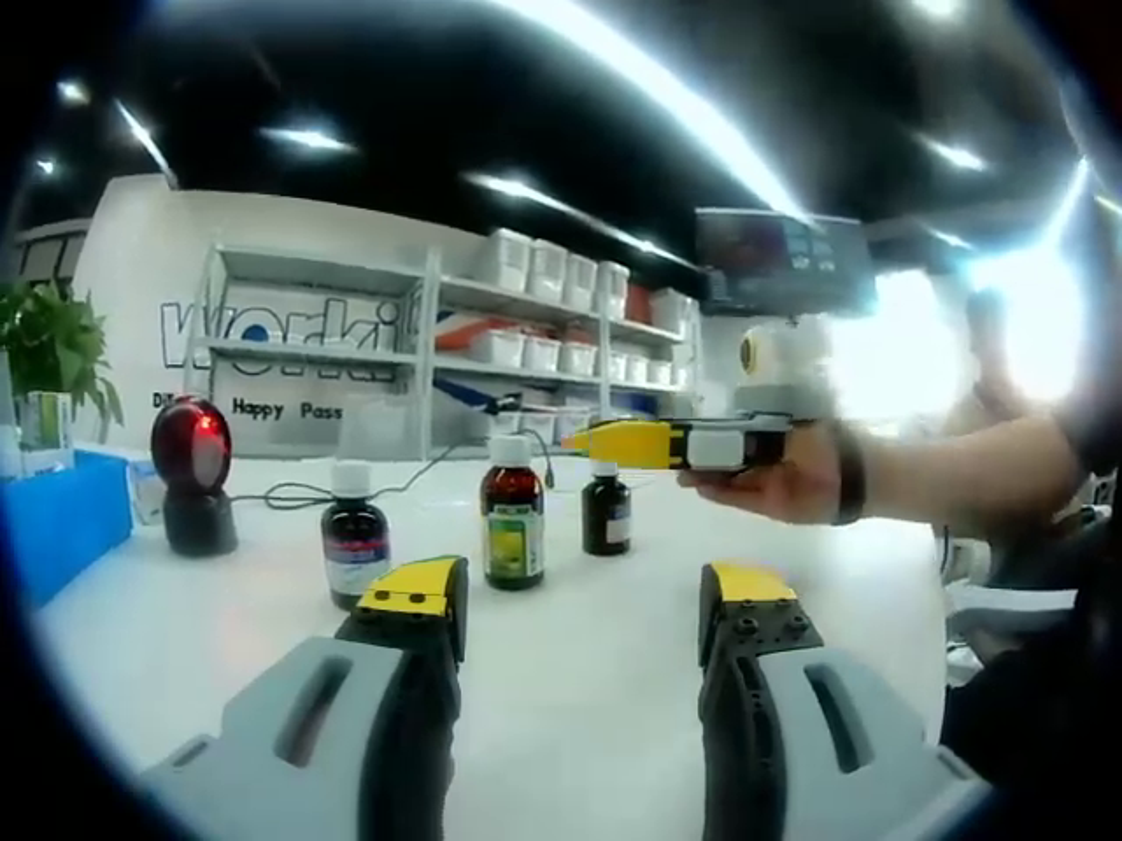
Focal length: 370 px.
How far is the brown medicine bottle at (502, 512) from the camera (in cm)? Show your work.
Real span: about 4.4 cm
Endpoints: (481, 512), (542, 512)
Apparent span = 542 - 481 = 61 px
Distance from the camera = focal length * real span / apparent span = 370 * 4.4 / 61 = 26.7 cm
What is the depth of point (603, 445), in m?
0.214
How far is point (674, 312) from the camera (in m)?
4.157
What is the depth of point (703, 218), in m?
1.056
